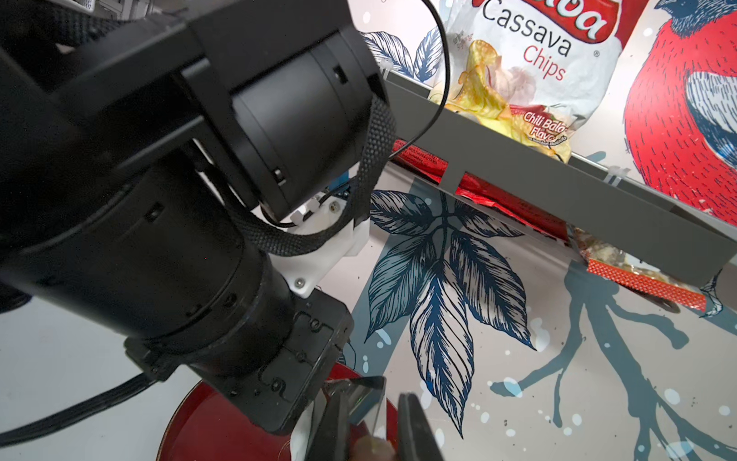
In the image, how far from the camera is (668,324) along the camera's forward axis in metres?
0.370

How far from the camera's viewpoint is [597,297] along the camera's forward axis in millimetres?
390

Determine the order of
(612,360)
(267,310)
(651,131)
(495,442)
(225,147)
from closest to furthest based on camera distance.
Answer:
(225,147), (267,310), (651,131), (612,360), (495,442)

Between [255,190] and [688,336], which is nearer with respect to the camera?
[255,190]

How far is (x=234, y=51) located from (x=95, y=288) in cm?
7.1

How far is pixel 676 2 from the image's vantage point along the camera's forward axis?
33.4 cm

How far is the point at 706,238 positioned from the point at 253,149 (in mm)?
291

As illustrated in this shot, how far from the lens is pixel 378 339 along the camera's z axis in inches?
18.78

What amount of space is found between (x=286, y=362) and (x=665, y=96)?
47.5 cm

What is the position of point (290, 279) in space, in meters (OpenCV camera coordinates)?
(-0.043, 0.026, 0.172)

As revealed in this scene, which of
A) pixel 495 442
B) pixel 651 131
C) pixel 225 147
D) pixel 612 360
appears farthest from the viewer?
pixel 495 442

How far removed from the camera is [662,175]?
0.354 meters

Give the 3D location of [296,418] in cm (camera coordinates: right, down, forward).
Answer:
(-3.4, 8.4, 14.5)

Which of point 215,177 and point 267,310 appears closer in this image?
point 215,177

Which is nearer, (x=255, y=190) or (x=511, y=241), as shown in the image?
(x=255, y=190)

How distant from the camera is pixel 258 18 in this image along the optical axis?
87 mm

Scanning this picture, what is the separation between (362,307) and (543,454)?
31.8cm

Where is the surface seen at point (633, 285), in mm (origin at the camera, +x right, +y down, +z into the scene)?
(194, 38, 220)

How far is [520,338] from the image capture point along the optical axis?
0.423 meters

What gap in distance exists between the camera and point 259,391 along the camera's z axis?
0.147m

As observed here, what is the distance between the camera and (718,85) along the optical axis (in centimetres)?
32.9

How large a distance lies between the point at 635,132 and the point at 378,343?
0.423 meters

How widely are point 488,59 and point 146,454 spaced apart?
0.466 metres
